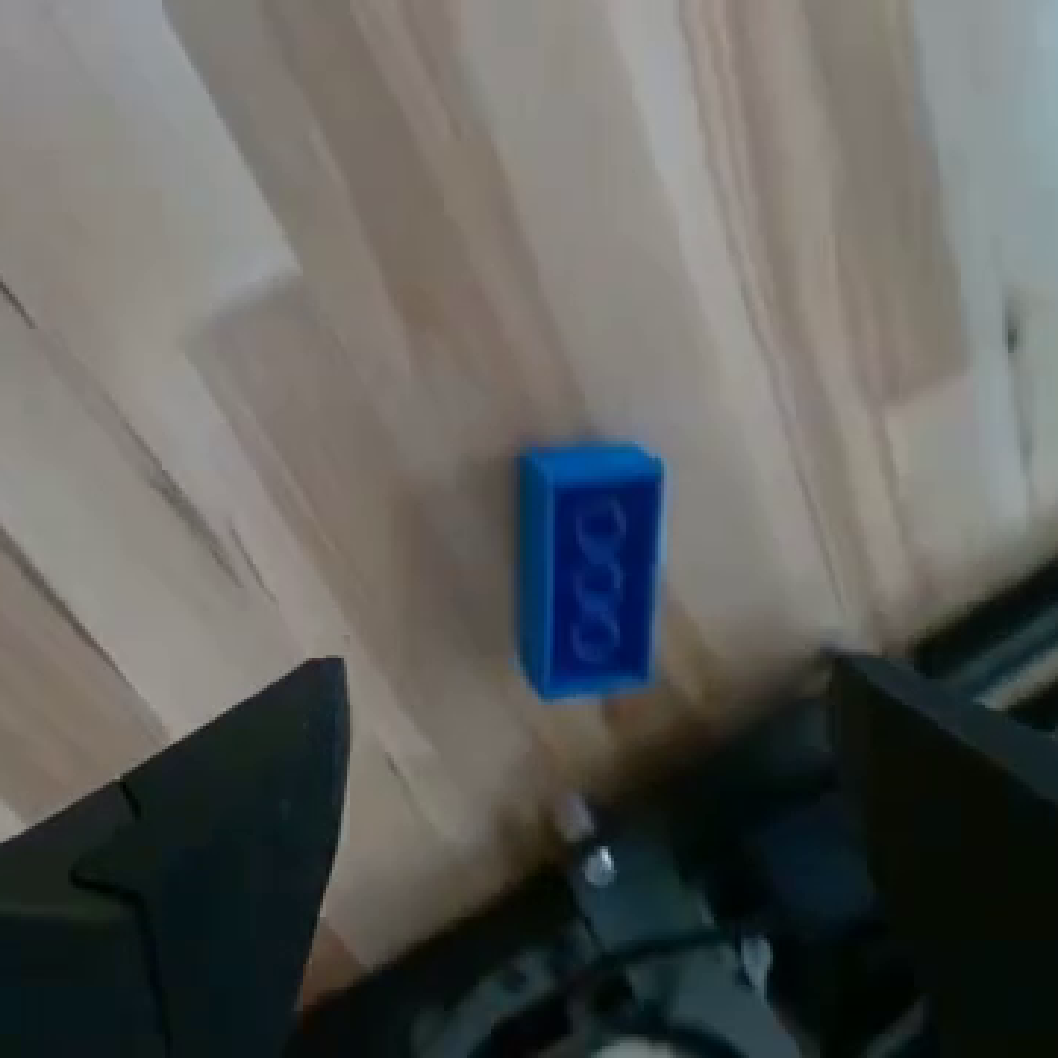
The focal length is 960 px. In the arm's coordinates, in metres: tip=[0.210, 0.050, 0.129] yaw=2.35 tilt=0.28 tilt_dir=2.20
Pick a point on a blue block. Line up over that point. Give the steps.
Blue block: pixel (589, 565)
Spot straight below the gripper: (394, 385)
Error right in the image ≈ 0.046 m
Error up in the image ≈ -0.046 m
Image right, in the arm's axes = (cos(yaw), sin(yaw)) = (cos(2.35), sin(2.35)) = (-0.703, 0.711)
Image up, in the arm's axes = (-sin(yaw), cos(yaw)) = (-0.711, -0.703)
Move = error right × image right + error up × image up = 0.046 × (-0.703, 0.711) + (-0.046) × (-0.711, -0.703) = (0.000, 0.065) m
New position = tip + move = (0.210, 0.050) + (0.000, 0.065) = (0.210, 0.115) m
Length of the move = √(0.000² + 0.065²) = 0.065 m
Already lined up (within 0.02 m)? 0.065 ≥ 0.02, so no
